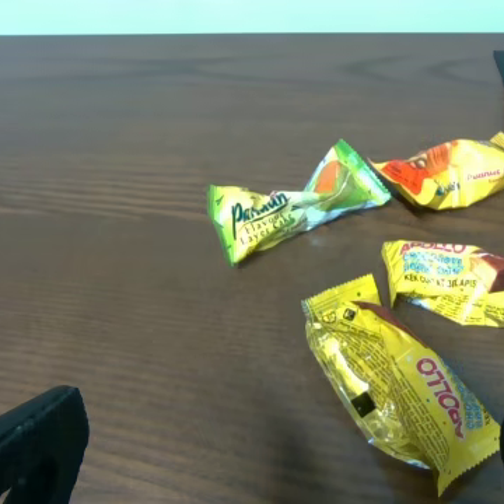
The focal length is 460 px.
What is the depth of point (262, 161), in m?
0.38
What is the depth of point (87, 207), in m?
0.35
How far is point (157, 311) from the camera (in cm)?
28.1
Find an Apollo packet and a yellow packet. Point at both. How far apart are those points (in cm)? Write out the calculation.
Apollo packet: pixel (462, 170), depth ≈ 31.1 cm
Yellow packet: pixel (422, 419), depth ≈ 19.9 cm
Difference across the image ≈ 14.3 cm
Depth difference = 31.1 − 19.9 = 11.2 cm
Distance = √(difference across the image² + depth difference²) = √(14.3² + 11.2²) = 18.2 cm
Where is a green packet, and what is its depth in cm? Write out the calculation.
Location: (256, 219)
Opposite edges: (215, 227), (367, 166)
Span in pixels = √((367 − 215)² + (227 − 166)²) = 164 px
Actual span ≈ 11.3 cm
Distance = focal length × actual span ÷ span in pixels = 460 × 11.3 ÷ 164 = 31.7 cm
